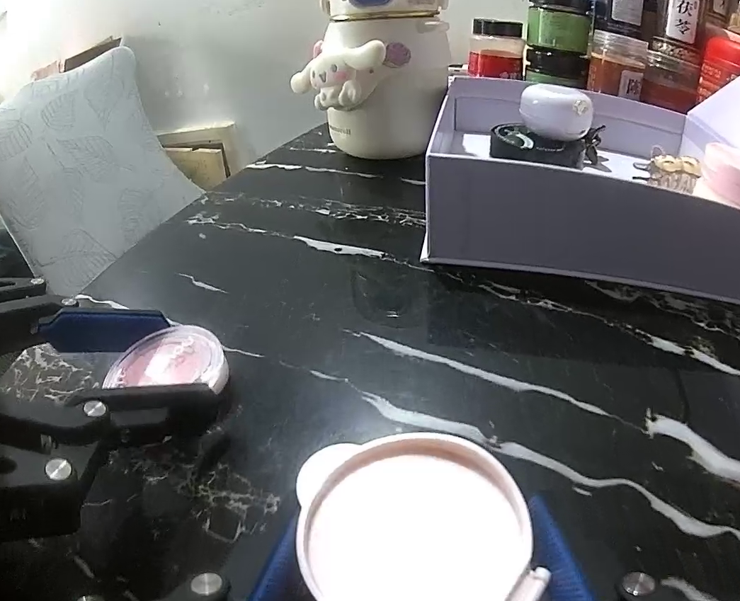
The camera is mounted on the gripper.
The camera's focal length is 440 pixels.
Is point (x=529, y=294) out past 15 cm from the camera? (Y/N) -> Y
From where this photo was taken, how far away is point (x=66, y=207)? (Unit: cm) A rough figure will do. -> 66 cm
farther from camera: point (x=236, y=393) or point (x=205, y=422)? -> point (x=236, y=393)
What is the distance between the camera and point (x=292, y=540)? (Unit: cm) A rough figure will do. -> 9 cm
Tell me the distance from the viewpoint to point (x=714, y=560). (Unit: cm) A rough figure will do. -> 9 cm
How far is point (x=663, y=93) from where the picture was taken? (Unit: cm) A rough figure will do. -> 36 cm
